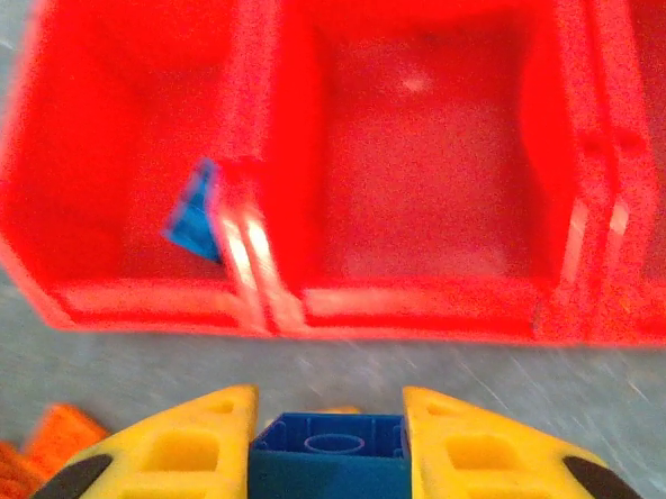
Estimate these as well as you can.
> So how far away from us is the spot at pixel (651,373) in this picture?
around 7.1 inches
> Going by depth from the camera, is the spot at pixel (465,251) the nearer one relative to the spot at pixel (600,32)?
no
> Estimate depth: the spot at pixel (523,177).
around 8.1 inches
